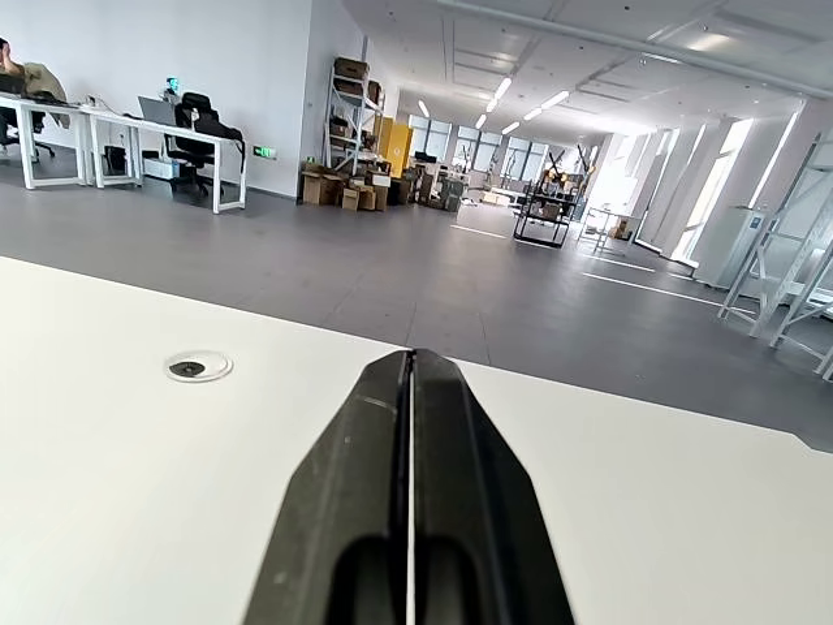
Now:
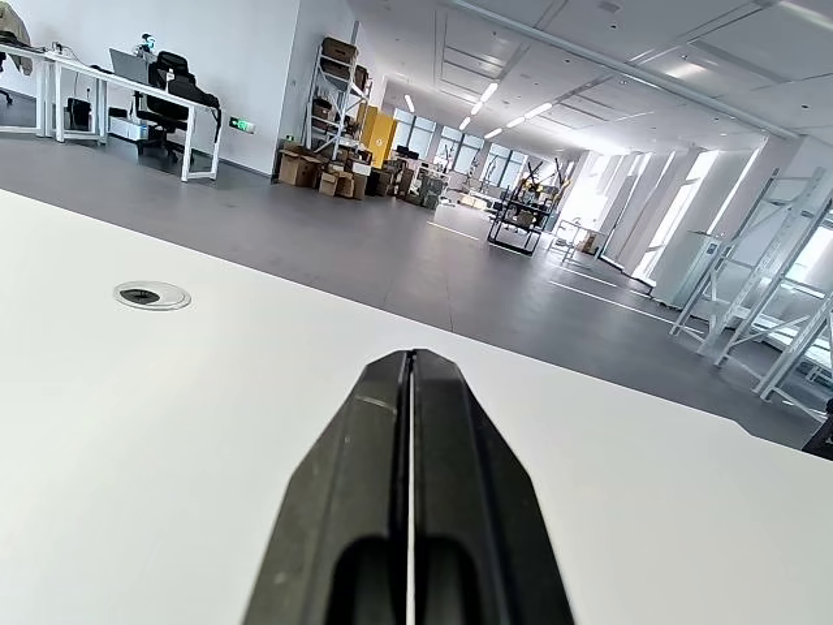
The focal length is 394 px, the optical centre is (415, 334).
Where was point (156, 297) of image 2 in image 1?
[202, 368]
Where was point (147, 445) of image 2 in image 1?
[203, 529]
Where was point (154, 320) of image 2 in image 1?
[201, 392]
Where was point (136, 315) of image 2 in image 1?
[184, 388]
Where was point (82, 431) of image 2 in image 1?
[146, 520]
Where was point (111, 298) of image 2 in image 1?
[161, 374]
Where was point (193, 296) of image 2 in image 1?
[234, 360]
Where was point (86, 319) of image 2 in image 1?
[140, 399]
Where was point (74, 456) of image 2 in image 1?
[141, 547]
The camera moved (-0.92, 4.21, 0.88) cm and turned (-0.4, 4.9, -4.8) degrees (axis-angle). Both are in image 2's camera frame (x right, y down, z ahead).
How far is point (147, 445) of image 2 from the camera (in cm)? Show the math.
Same point in image 1: (203, 529)
Lens distortion: small
With the camera's turn undone = (203, 529) rotated by (0.4, -4.9, 4.8) degrees = (142, 515)
Disparity in y = 515 - 445 = 70 px
Pixels from centre = 515 - 334 = 181 px
Depth = (focal length * move down - pixels from centre * move ahead) / disparity = (394 * 4.21 - 181 * 0.88) / 70 = (1658.74 - 159.28) / 70 = 1499.46 / 70 = 21.4 cm
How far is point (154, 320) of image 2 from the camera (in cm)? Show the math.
Same point in image 1: (201, 392)
Lens distortion: small
With the camera's turn undone = (201, 392) rotated by (0.4, -4.9, 4.8) degrees = (151, 372)
Disparity in y = 372 - 320 = 52 px
Pixels from centre = 372 - 334 = 38 px
Depth = (focal length * move down - pixels from centre * move ahead) / disparity = (394 * 4.21 - 38 * 0.88) / 52 = (1658.74 - 33.44) / 52 = 1625.3 / 52 = 31.3 cm
